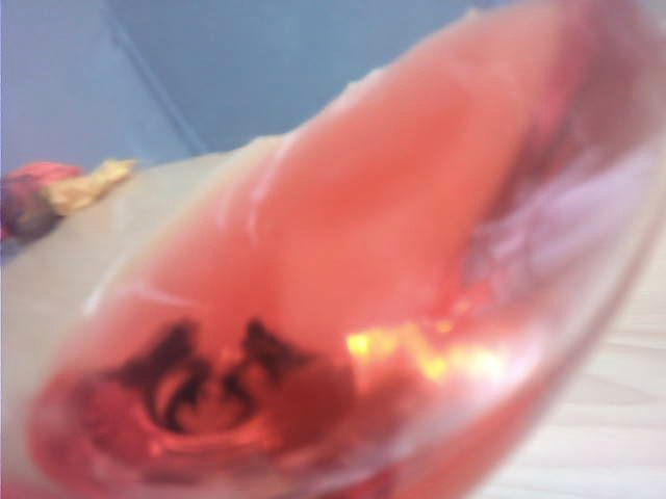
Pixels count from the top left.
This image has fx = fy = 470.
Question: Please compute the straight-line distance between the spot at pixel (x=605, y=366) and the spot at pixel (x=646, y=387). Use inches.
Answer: 0.7 inches

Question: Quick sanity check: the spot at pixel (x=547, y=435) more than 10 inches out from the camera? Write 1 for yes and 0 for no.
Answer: 0

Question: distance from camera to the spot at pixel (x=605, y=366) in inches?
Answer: 7.9 inches

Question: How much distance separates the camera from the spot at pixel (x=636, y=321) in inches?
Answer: 8.3 inches

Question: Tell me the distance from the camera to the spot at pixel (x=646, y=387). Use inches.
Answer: 7.3 inches

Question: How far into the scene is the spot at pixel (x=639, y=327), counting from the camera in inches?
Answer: 8.1 inches

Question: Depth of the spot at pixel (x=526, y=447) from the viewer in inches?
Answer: 7.3 inches

